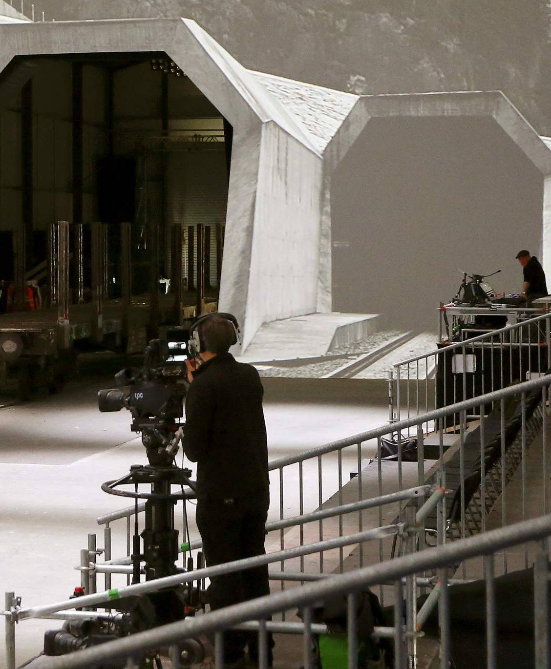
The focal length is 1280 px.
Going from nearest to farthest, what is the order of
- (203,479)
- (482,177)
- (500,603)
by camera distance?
(203,479), (500,603), (482,177)

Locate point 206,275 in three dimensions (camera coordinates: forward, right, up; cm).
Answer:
(3179, -171, 147)

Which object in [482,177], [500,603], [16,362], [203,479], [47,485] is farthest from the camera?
[482,177]

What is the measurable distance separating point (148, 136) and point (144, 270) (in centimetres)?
442

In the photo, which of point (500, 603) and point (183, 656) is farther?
point (500, 603)

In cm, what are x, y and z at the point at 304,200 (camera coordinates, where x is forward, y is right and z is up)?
(2368, 53, 248)

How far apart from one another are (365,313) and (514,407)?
38.7ft

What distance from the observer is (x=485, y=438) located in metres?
9.91

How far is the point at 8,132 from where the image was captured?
30.4 metres

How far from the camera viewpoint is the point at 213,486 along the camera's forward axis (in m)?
5.73

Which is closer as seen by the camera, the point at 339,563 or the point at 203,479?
the point at 203,479

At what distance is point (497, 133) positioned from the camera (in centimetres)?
2270

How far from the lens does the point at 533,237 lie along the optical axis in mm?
22541

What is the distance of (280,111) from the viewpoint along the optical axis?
23.6 m

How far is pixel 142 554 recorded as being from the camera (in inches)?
240

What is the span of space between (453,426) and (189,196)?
25.7 m

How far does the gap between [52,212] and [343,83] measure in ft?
40.0

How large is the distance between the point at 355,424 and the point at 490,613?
1345cm

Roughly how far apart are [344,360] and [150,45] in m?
6.92

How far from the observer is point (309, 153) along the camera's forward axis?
23763 millimetres

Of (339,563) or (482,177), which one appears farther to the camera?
(482,177)

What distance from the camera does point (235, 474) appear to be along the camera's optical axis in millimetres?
5727

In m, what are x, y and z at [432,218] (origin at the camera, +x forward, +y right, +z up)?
(22.82, 2.79, 2.07)
